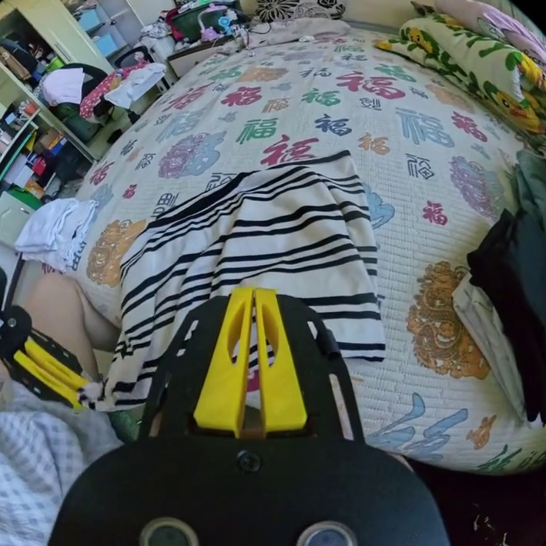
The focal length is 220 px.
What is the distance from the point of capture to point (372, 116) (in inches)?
19.24

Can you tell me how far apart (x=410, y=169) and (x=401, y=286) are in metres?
0.282

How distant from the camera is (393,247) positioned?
35.2 cm

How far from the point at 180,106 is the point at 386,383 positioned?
1146mm

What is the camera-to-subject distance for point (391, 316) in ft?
1.026

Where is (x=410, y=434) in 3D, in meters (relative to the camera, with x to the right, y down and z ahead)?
(0.224, 0.243, 0.240)

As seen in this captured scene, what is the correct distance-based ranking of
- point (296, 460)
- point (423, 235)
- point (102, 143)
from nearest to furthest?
1. point (296, 460)
2. point (423, 235)
3. point (102, 143)

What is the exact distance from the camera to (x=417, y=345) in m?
0.288

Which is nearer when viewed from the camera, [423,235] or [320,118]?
[423,235]

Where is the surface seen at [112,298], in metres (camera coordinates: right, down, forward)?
(-0.401, 0.055, 0.445)

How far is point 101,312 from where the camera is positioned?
18.61 inches

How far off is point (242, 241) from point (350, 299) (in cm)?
21.6

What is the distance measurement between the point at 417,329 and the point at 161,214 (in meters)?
0.582

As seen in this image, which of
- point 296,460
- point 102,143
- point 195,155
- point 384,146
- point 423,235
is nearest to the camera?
point 296,460

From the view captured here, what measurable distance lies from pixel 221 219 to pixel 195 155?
0.928ft

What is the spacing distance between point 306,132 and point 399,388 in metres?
0.585

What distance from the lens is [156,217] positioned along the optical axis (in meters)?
0.477

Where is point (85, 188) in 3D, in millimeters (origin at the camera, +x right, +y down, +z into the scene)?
(-796, -394, 682)

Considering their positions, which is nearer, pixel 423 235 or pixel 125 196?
pixel 423 235

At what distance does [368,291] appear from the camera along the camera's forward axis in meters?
0.295

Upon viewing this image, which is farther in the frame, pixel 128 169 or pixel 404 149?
pixel 128 169

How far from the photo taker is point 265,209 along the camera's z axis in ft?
1.368

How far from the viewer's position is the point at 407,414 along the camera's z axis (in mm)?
250
